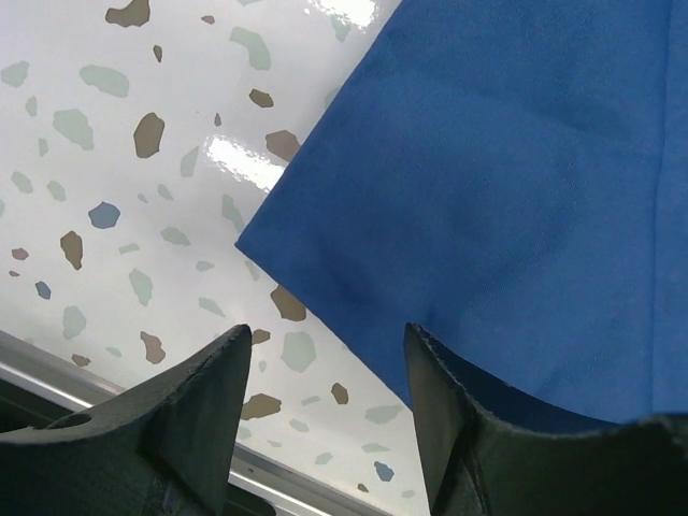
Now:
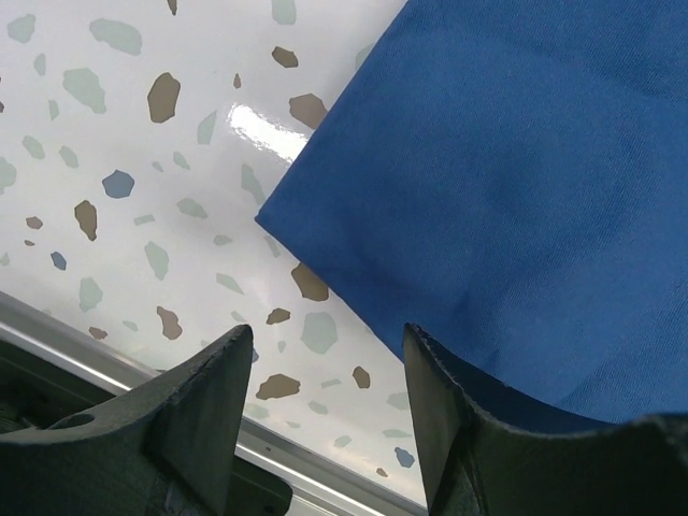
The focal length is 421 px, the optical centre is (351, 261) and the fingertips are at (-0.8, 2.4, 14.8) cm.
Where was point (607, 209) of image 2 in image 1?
[550, 228]
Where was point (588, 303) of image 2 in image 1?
[544, 314]
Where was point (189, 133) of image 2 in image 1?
[173, 167]
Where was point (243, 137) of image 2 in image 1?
[223, 169]
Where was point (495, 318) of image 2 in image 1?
[458, 330]
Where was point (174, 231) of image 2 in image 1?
[158, 258]
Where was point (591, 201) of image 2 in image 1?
[536, 221]
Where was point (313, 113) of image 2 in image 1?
[287, 147]
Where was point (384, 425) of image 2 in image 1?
[363, 439]
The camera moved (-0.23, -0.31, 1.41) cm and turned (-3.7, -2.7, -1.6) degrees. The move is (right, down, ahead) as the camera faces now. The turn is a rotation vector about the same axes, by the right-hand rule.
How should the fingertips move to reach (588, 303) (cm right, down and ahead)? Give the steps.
Match in image 1: (544, 314)
Lens distortion: small
Corrected for the turn = (544, 314) rotated by (3.7, 2.7, 1.6) degrees = (566, 293)
Disparity in x = 566 − 588 = -22 px
Pixels from centre = 566 − 351 = 215 px
Depth = (focal length × move right − pixels from centre × move ahead) / disparity = (421 × (-0.23) − 215 × 1.41) / (-22) = (-96.83 − 303.15) / (-22) = -399.98 / (-22) = 18.2 cm
Right of the camera ≈ 10.4 cm
Down from the camera ≈ 1.8 cm
Offset = (right, down, depth) − fingertips = (10.4, 1.8, 18.2) − (-0.8, 2.4, 14.8) = (11.2, -0.6, 3.4) cm
Would the fingertips close on that exact spot? no
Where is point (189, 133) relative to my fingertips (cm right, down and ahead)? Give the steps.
Match in image 1: (173, 167)
Lens distortion: small
Corrected for the turn = (173, 167) rotated by (3.7, 2.7, 1.6) degrees = (196, 135)
Disparity in x = 196 − 189 = 7 px, too small to triangulate
Estimated depth ≈ 17.3 cm
Right of the camera = (x − centre x) × depth / focal length = (189 − 351) × 17.3 / 421 = -6.7 cm
Down from the camera = (y − centre y) × depth / focal length = (133 − 261) × 17.3 / 421 = -5.3 cm
Offset = (right, down, depth) − fingertips = (-6.7, -5.3, 17.3) − (-0.8, 2.4, 14.8) = (-5.9, -7.7, 2.5) cm
Would the fingertips close on that exact spot? no
